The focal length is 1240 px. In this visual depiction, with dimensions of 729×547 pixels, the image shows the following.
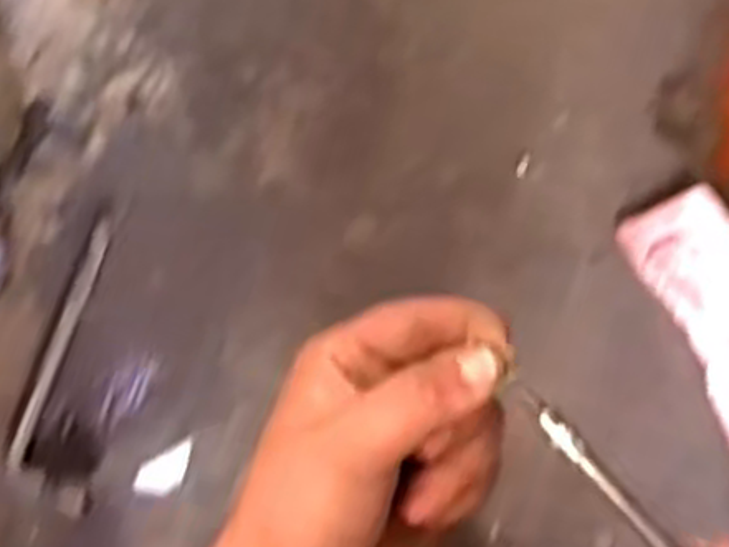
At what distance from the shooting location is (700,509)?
161.2 centimetres

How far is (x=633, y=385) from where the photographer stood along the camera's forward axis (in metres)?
1.686

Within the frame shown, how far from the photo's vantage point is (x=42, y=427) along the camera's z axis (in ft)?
5.561

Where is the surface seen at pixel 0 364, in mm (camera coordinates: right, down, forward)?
(-484, 118, 1755)

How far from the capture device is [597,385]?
1695mm

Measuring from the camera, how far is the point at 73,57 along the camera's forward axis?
6.334 feet

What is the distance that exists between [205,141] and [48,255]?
27.7cm

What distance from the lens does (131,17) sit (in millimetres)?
1963

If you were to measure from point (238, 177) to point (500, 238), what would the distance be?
0.390 m

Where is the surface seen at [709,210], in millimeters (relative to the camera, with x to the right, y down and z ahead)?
(478, -86, 1673)

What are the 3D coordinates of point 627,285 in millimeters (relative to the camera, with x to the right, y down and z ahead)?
(366, 17, 1704)

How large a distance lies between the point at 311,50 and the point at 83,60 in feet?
1.129

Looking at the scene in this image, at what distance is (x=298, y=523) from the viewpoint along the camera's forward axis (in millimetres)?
433

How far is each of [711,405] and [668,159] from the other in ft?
1.235

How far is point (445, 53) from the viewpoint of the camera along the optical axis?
1862 mm

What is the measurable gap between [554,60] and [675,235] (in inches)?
13.39

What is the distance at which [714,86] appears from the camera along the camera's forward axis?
180.1 cm

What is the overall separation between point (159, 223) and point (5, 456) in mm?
363
